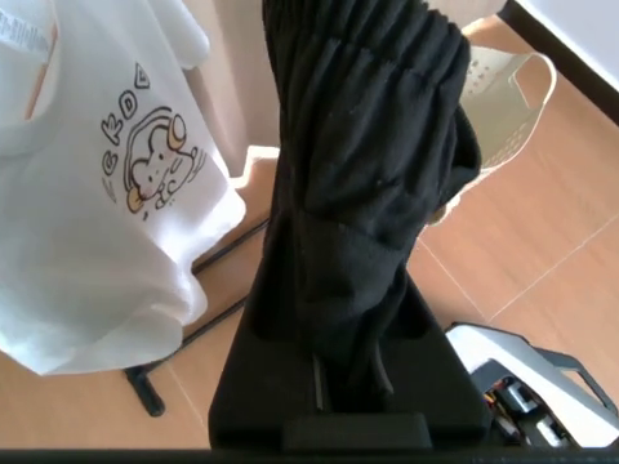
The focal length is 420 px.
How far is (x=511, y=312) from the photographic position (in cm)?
129.6

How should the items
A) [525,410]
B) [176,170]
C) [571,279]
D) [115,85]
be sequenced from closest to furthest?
[115,85] < [176,170] < [525,410] < [571,279]

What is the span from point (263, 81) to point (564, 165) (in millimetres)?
1096

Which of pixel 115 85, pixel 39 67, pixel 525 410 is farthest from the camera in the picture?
pixel 525 410

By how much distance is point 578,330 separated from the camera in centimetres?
128.0

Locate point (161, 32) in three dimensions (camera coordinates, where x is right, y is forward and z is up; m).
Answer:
(-0.212, 0.594, 0.287)

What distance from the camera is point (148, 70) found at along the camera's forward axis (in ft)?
1.77

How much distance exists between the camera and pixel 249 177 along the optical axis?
141.8 cm

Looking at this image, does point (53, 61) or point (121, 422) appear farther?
point (121, 422)

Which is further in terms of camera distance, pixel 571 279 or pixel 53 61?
pixel 571 279

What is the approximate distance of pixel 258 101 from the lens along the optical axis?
3.715 feet

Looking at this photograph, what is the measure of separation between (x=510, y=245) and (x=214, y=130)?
0.99m

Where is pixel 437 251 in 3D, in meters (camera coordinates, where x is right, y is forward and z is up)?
(0.406, 1.358, -0.063)

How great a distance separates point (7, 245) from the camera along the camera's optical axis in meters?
0.32

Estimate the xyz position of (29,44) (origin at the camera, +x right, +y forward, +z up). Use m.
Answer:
(-0.221, 0.321, 0.148)

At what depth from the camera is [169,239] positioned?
710 mm

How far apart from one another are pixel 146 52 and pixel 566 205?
1407mm

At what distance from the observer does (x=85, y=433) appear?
1127 millimetres

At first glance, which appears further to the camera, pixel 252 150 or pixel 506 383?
pixel 252 150

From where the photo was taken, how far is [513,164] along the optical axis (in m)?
1.49

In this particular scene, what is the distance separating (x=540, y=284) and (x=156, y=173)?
3.997 feet

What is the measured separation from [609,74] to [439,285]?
945mm
